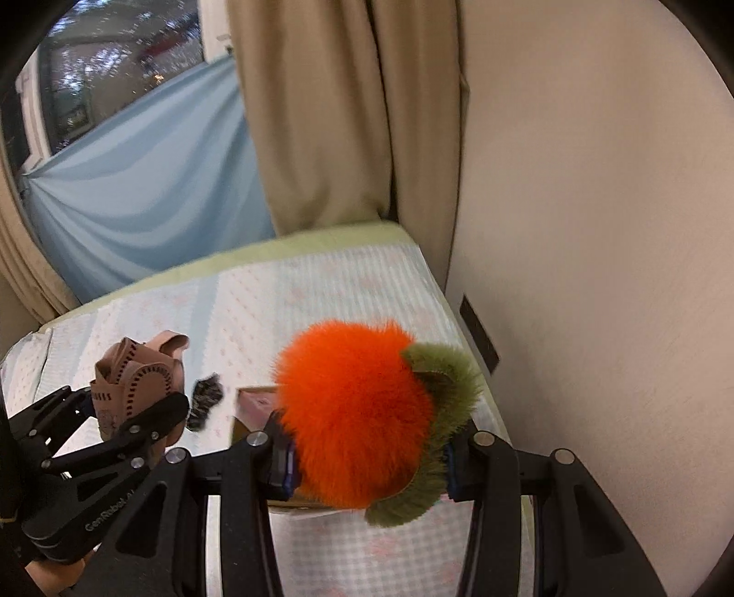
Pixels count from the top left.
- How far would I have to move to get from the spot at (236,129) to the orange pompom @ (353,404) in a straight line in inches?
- 38.4 inches
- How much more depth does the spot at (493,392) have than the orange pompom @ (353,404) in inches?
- 26.3 inches
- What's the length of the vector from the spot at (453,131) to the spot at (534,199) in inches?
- 12.6 inches
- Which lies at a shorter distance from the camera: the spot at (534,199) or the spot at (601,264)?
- the spot at (601,264)
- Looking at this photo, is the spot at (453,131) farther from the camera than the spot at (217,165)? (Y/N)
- N
